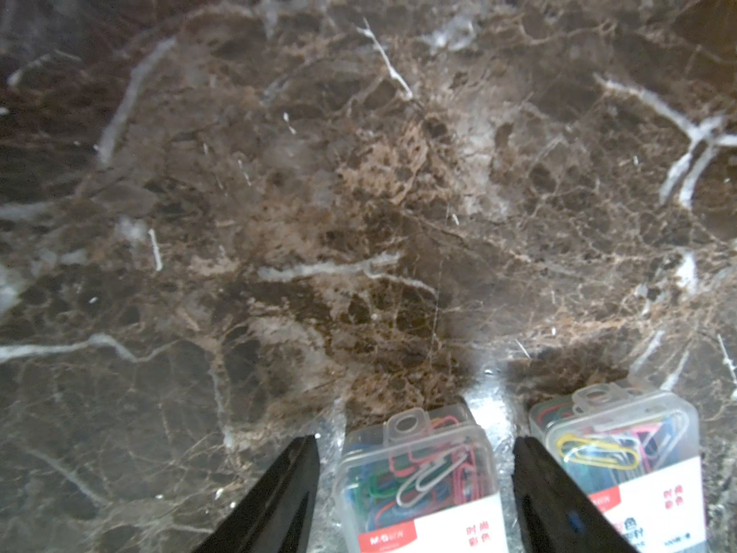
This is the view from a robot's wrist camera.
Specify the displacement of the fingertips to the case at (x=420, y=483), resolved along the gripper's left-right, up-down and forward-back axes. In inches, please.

0.1 right / 0.4 down / 0.1 back

